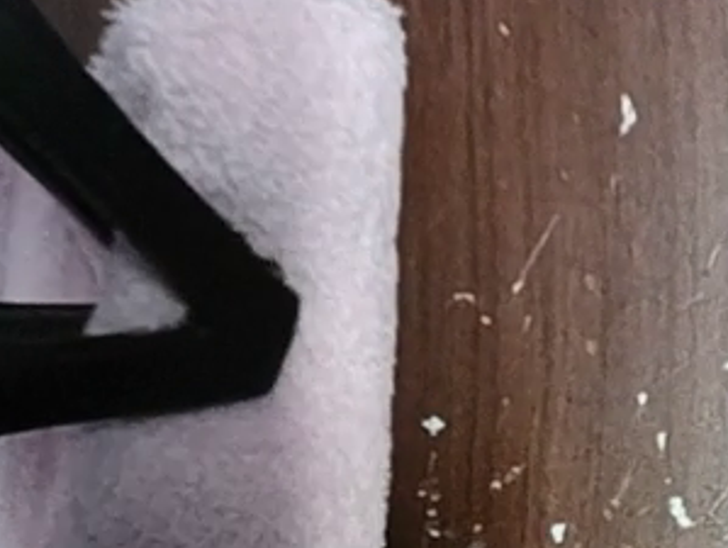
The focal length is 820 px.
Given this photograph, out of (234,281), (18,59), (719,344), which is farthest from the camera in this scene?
(719,344)

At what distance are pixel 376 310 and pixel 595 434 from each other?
4.3cm

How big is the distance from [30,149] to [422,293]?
3.02 inches

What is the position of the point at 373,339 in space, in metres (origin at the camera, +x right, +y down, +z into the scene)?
(0.002, 0.010, 0.131)

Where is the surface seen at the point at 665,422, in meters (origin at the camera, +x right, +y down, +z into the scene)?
(0.051, 0.026, 0.132)

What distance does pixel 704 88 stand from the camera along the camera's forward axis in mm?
133

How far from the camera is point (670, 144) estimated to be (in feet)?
0.439

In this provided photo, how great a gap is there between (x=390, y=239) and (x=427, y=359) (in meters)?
0.022

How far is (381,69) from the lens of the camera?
13.3 cm

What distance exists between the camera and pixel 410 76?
0.478 feet

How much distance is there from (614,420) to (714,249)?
3.3 cm

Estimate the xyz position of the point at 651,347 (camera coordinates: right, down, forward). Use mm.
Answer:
(49, 13, 133)

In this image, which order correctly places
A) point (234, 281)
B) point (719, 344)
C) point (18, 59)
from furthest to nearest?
point (719, 344) → point (234, 281) → point (18, 59)

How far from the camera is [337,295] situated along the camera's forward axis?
0.128m

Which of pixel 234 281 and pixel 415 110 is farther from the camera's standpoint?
pixel 415 110

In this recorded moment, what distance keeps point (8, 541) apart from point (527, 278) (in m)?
0.114

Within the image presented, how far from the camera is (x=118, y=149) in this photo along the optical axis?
9.1 centimetres

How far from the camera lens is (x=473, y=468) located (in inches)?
5.48

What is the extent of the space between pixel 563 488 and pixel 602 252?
0.132 ft

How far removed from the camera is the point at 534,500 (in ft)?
0.446

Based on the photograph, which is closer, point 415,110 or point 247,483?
point 247,483

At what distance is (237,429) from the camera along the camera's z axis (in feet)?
0.384

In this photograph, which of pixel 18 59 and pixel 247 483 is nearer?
pixel 18 59
